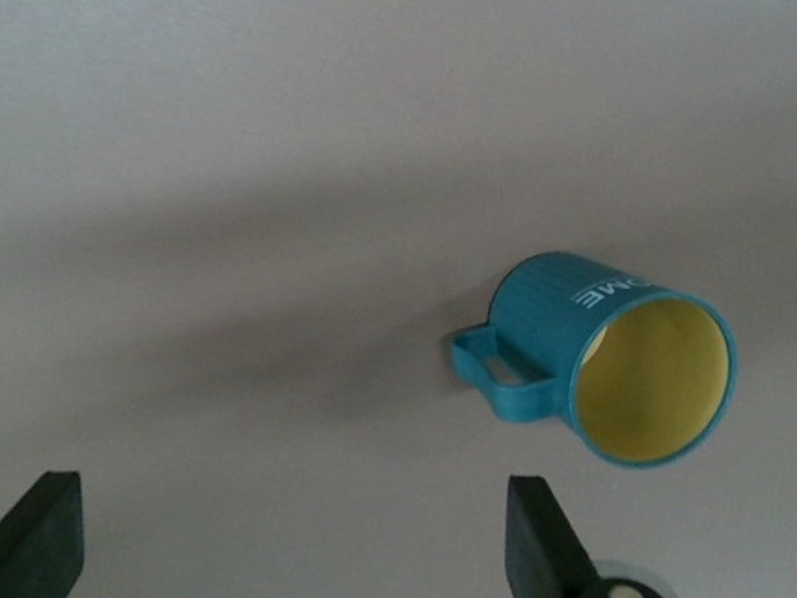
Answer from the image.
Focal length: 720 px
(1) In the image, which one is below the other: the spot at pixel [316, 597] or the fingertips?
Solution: The spot at pixel [316, 597]
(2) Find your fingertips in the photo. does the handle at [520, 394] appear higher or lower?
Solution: Higher
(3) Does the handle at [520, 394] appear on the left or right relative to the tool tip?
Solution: right
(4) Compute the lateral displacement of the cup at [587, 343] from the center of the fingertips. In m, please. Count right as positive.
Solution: 0.111
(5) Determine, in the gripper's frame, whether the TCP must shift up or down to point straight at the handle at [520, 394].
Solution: down
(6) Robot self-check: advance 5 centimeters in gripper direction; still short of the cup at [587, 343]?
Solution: Yep
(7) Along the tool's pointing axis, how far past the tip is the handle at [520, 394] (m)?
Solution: 0.145
